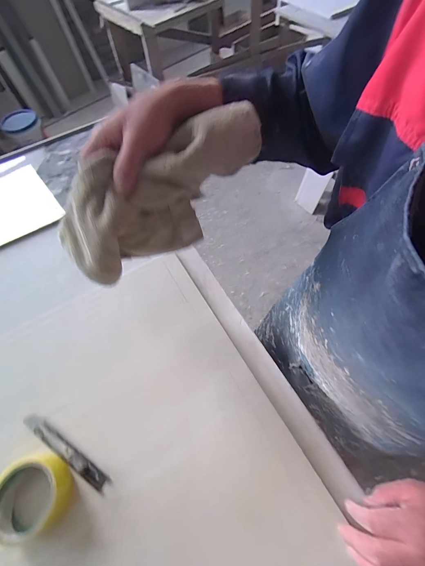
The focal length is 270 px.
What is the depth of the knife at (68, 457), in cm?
39.5
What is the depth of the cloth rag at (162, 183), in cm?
35.1
